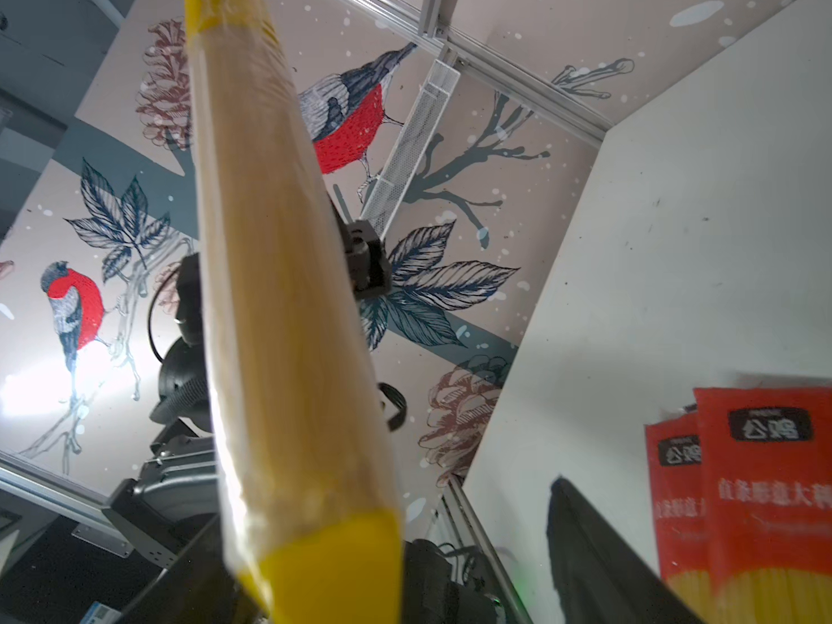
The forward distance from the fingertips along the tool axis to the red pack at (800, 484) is 80 mm.
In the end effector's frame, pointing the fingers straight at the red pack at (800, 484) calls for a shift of 225 mm to the right and 108 mm down.
